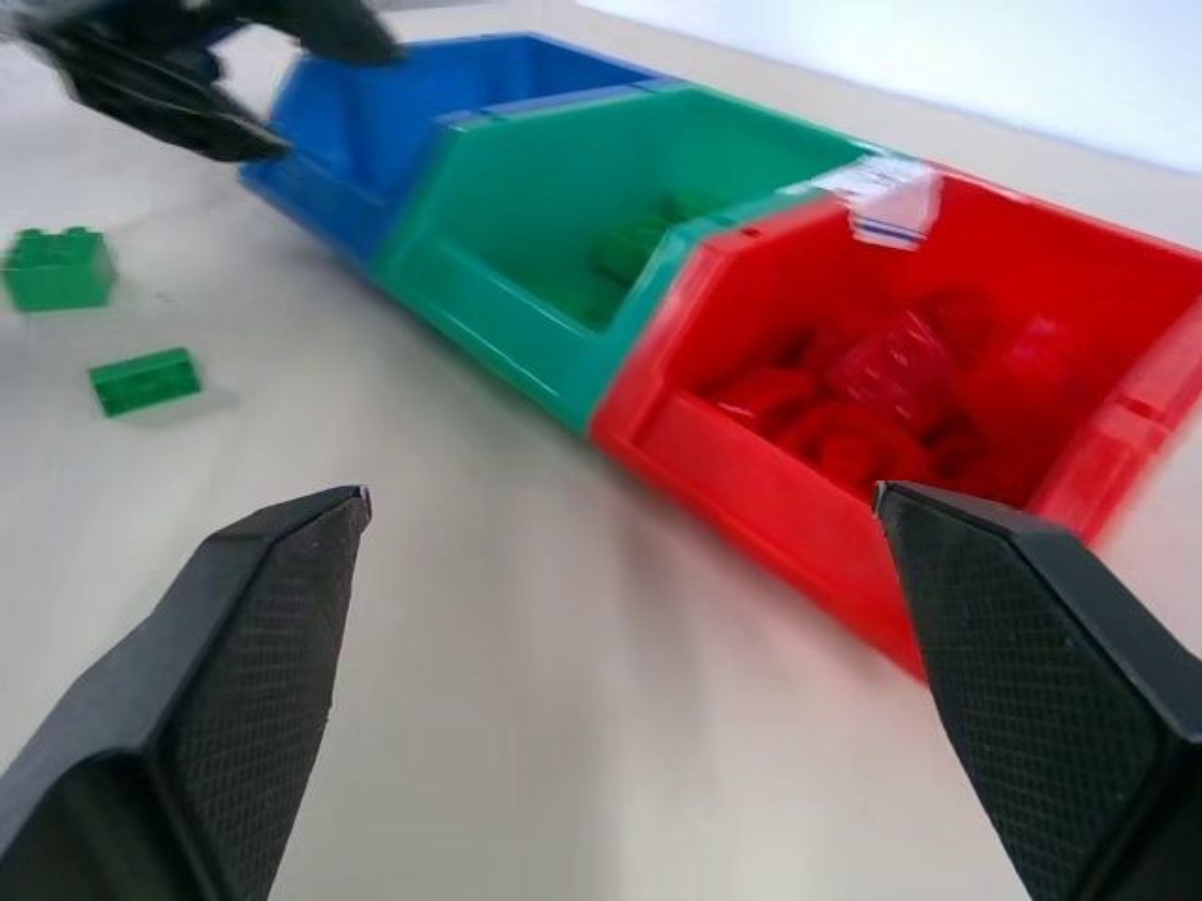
the depth at the small green block near (160, 376) (cm)? Reply in plain English.
=> It's 25.6 cm away.
What's the minimum gripper opening that fits around the small green block near (160, 376) (cm)? Reply in plain English.
=> 1.7 cm or so.
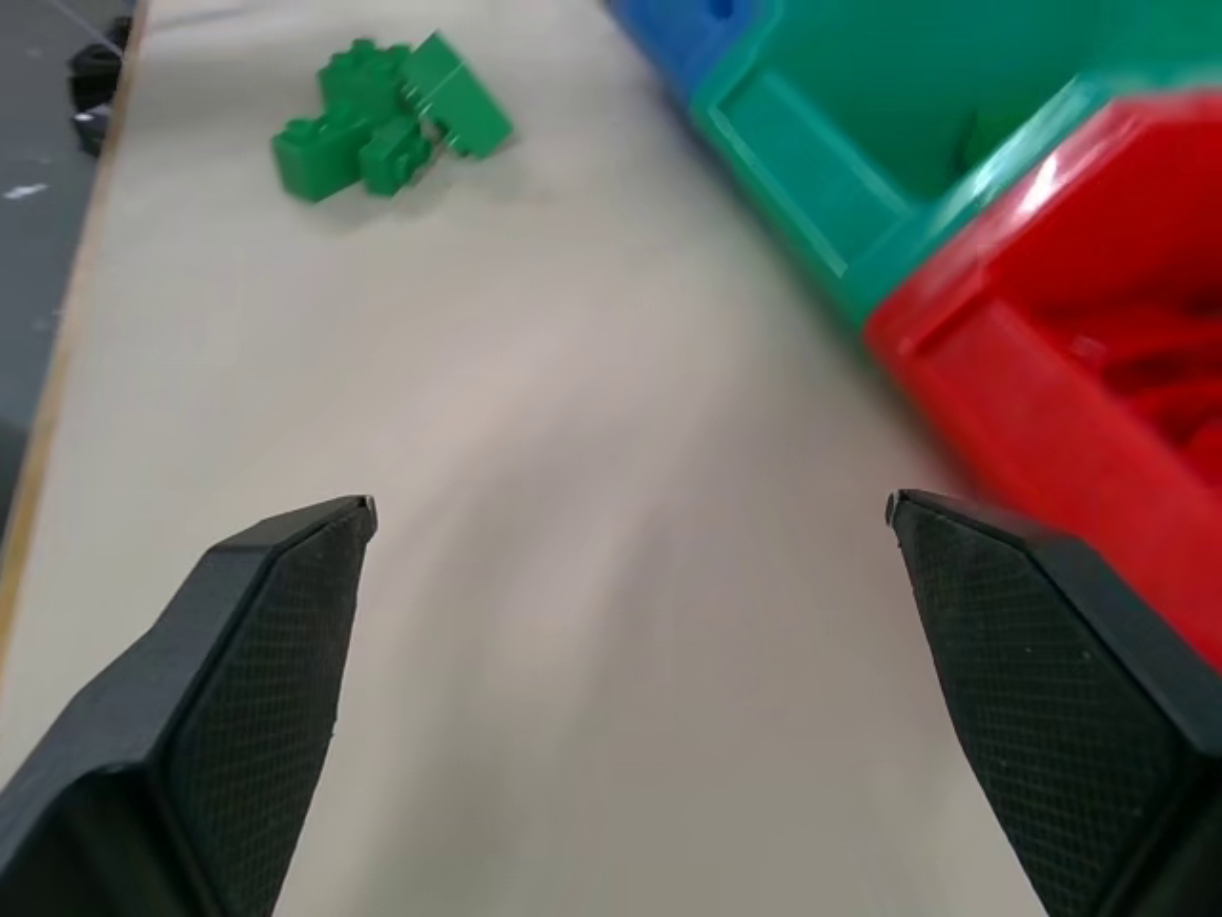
the depth at the small green block near (447, 94) (cm)? Reply in plain English.
=> It's 26.3 cm away.
